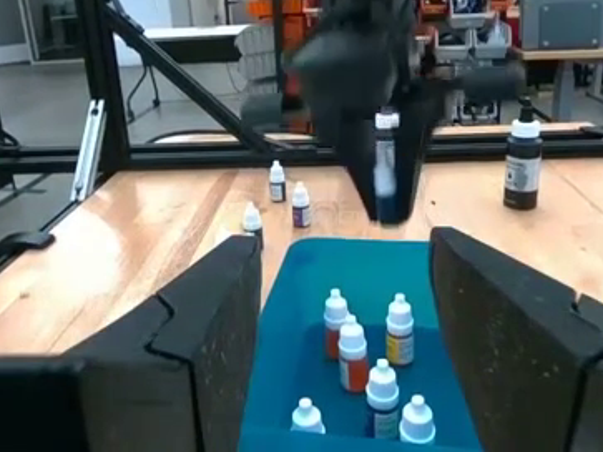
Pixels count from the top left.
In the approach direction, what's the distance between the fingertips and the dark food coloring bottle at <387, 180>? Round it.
22 cm.
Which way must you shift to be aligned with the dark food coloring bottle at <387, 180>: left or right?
Right.
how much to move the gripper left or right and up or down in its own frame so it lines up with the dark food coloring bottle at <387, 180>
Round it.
Right: 5 cm and down: 8 cm.
